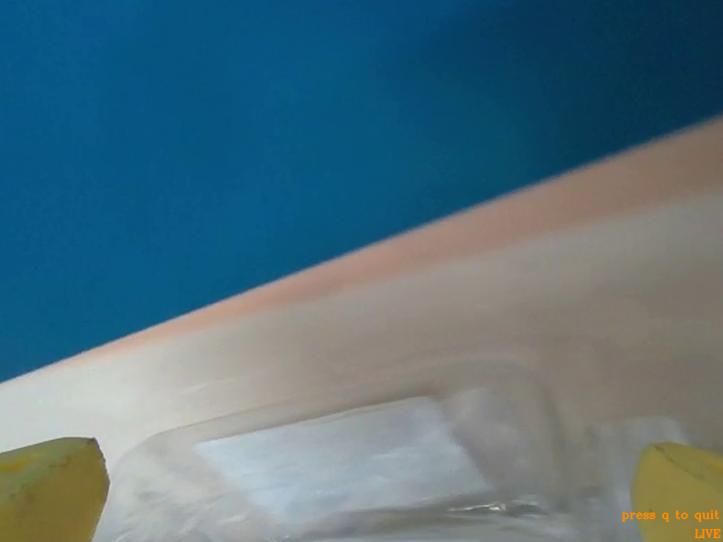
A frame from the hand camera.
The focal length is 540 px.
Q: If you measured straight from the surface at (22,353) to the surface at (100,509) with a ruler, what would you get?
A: 6.9 cm
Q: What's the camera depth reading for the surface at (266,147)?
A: 9.3 cm
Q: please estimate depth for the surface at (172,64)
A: 8.3 cm
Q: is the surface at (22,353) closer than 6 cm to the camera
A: no
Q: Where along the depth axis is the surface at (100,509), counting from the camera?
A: 9.4 cm
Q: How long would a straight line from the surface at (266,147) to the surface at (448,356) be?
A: 6.9 cm
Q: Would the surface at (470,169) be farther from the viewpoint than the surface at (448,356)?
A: no
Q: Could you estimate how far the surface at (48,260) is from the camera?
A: 11.6 cm
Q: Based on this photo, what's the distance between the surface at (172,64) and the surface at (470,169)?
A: 5.2 cm
